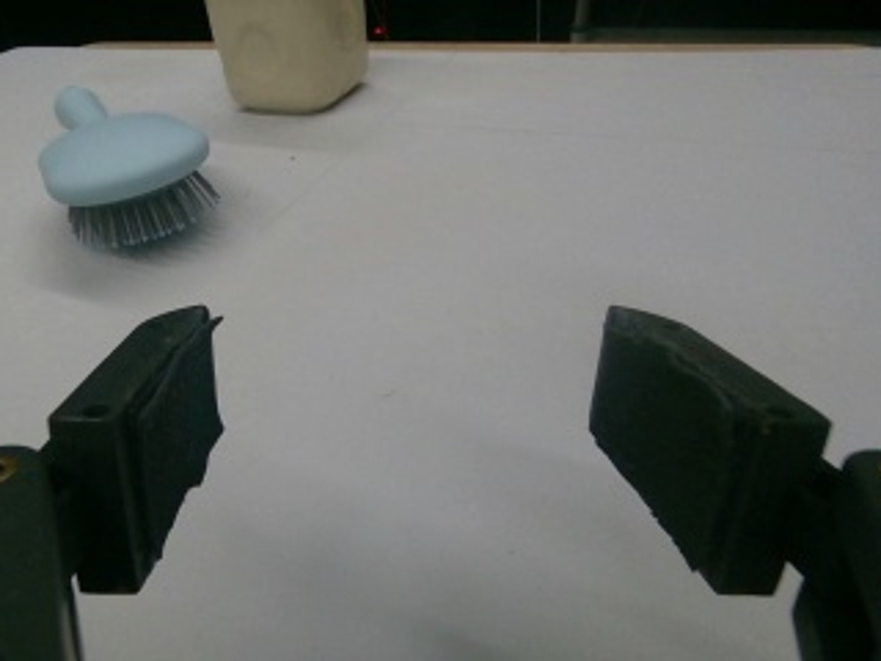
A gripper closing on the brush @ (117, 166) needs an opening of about 74 mm.
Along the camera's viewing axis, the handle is 308 mm out.
